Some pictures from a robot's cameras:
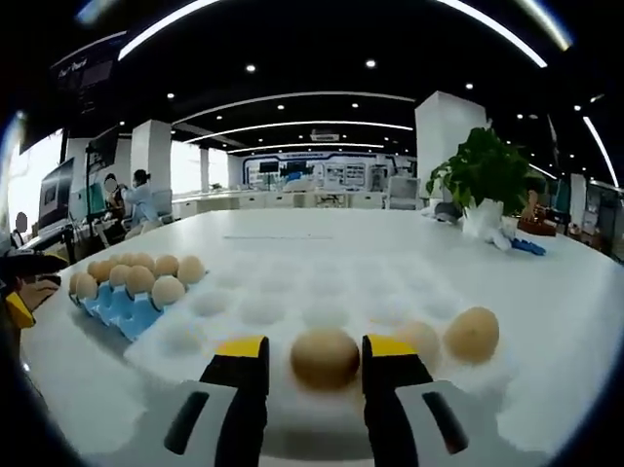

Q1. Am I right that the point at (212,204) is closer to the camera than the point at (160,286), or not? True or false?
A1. false

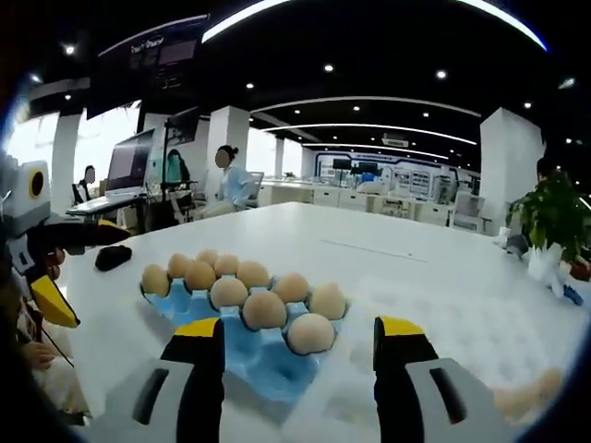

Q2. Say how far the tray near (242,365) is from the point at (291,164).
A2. 6.098 m

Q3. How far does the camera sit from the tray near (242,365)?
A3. 0.118 m

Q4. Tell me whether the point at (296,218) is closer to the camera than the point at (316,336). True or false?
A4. false

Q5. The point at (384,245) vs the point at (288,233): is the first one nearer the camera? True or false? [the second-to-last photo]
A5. true

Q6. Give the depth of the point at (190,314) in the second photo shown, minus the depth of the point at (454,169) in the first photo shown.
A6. -0.320 m

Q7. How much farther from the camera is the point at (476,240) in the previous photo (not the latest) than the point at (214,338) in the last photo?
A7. 0.409 m

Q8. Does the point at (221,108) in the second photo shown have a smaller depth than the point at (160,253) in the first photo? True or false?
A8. false

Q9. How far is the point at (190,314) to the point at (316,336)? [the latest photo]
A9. 0.133 m

